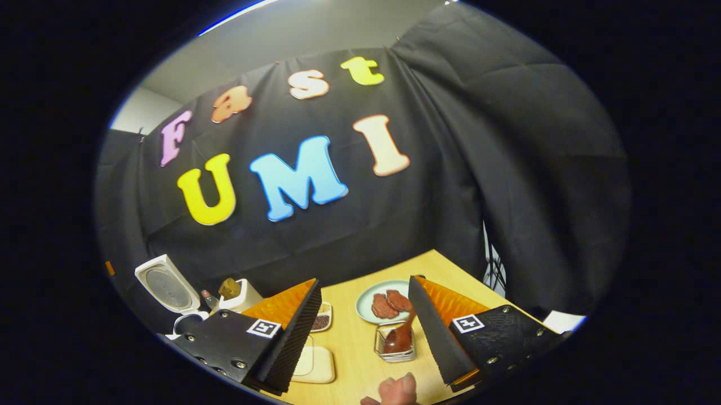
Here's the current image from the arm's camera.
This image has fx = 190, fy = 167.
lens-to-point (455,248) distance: 31.4 inches
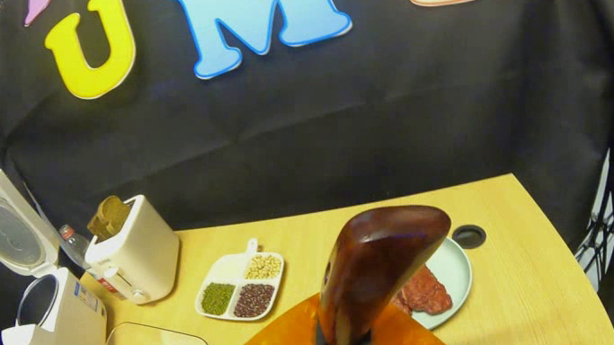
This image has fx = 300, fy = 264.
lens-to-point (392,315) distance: 4.4 inches
